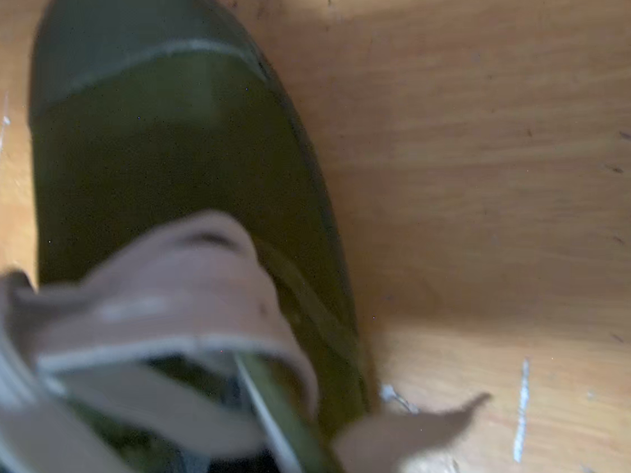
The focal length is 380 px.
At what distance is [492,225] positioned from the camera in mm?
142

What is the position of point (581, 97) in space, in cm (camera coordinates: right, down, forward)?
(7.9, -4.0, 13.6)

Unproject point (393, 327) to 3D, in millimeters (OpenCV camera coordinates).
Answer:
(26, 31, 150)

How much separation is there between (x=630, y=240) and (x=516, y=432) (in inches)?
2.58

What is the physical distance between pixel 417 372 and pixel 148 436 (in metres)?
0.11

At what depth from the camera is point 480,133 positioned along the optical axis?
0.463 ft

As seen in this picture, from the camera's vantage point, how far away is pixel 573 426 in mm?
142

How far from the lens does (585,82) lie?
0.444 feet

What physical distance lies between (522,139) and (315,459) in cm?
11.7

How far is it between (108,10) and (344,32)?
9.9 centimetres

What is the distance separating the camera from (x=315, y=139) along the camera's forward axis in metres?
0.15

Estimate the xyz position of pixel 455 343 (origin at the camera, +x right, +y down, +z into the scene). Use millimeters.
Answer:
(45, 34, 146)

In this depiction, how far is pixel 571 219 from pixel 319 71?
0.10 m

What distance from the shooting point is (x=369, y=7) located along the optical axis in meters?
0.14

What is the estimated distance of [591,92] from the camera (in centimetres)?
13.5

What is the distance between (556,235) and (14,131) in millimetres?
256

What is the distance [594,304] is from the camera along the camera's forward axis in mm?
139

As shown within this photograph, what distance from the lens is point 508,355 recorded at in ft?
0.47
